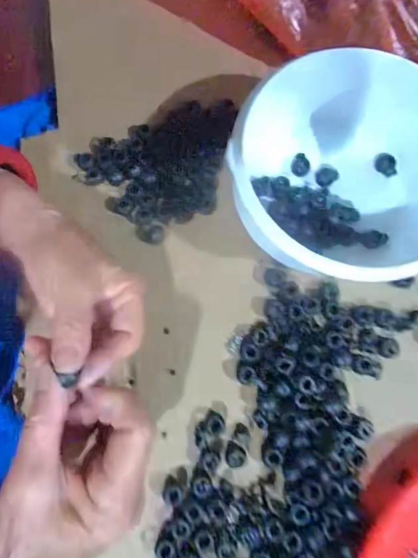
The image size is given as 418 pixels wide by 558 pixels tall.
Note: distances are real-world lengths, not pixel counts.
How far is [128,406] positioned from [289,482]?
0.472 feet

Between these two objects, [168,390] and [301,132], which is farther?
[301,132]

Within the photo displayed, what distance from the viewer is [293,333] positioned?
29.8 cm

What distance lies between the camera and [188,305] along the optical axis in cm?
30.4

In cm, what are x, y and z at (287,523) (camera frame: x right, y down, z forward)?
(5.0, 16.3, 27.8)

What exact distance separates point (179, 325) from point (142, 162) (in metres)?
0.138

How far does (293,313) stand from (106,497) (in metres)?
0.182

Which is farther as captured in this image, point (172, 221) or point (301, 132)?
point (301, 132)

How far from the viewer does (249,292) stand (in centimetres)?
31.0

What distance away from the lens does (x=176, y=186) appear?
1.007 ft

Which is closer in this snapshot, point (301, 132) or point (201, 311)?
point (201, 311)

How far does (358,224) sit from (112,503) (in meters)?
0.265

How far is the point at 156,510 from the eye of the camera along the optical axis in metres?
0.275

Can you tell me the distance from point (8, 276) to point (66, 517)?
174 mm

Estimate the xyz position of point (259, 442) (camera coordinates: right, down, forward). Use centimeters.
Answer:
(3.4, 11.5, 28.8)

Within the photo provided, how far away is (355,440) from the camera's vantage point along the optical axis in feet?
0.965

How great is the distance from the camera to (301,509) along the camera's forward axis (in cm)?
28.1

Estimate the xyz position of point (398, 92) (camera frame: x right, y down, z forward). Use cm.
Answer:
(13.7, -13.9, 27.8)

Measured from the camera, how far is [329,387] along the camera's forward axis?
0.293 metres

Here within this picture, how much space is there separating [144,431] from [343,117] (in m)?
0.284

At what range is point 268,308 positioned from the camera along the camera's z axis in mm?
307
